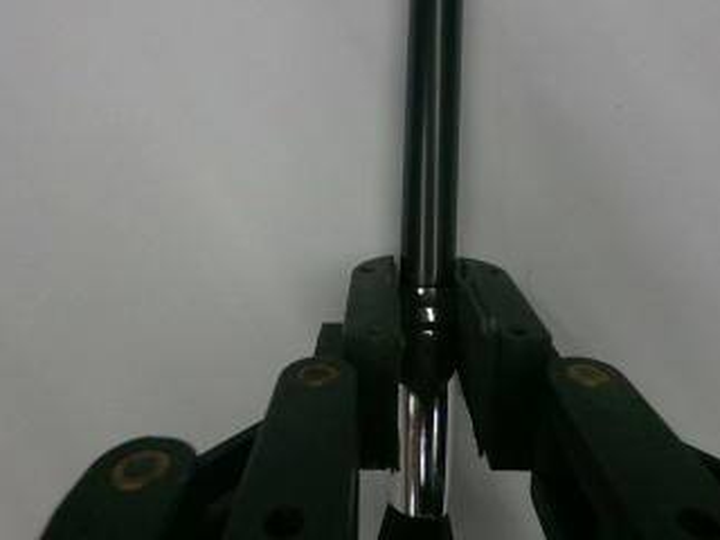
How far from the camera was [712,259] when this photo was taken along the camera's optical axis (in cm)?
10.7

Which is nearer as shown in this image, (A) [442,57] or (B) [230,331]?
(A) [442,57]

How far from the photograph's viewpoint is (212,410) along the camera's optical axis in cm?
11.4

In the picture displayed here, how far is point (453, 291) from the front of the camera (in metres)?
0.09

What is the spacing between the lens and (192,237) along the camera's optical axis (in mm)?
112

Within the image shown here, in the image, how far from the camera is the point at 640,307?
0.11 meters

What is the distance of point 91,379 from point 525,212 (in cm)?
10.6

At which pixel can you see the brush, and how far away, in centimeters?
(430, 136), 8.3 centimeters

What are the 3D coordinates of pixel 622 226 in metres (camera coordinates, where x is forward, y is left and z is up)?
(0.107, -0.059, 0.010)

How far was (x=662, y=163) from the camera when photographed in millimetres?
106

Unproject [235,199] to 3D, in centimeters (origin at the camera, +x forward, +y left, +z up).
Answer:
(11.2, 2.8, 1.6)

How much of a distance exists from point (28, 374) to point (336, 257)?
7.6 cm

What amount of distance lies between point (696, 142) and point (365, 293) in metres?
0.09

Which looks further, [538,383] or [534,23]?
[534,23]

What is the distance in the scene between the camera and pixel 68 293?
0.11m

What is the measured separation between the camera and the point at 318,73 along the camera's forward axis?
0.359 ft

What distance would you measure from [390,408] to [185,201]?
0.07 m

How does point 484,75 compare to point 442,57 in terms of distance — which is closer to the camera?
point 442,57
